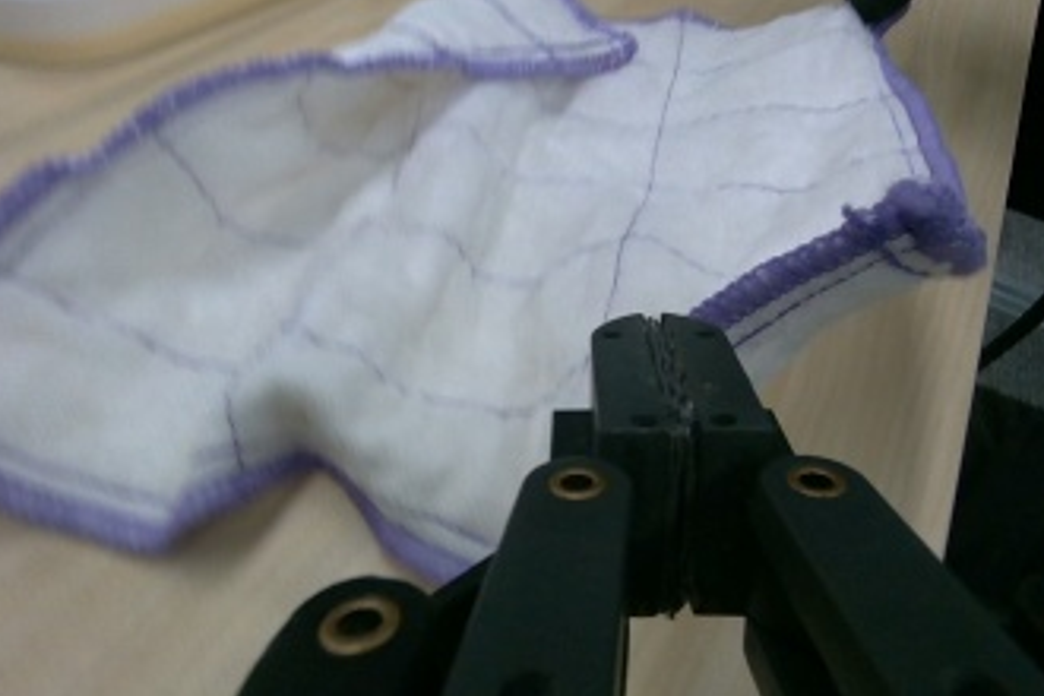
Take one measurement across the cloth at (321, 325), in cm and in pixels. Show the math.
Actual size ~ 29.6 cm
Edge pixels: (2, 508), (859, 19)
Size in pixels = sqrt((859 - 2)**2 + (508 - 19)**2) = 987 px
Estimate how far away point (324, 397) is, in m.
0.143
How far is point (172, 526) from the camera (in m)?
0.138
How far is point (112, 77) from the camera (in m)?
0.233
